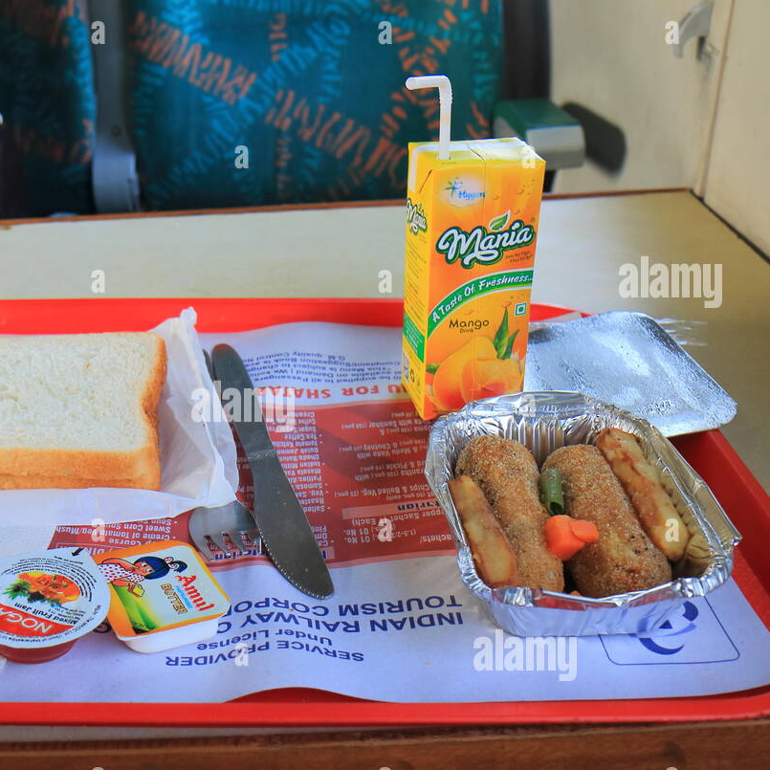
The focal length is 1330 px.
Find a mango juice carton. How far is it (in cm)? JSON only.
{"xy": [467, 265], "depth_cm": 52.8}
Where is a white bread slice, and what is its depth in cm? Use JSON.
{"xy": [34, 412], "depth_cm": 57.7}
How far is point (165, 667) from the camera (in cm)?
44.7
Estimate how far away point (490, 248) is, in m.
0.53
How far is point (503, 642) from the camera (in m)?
0.45
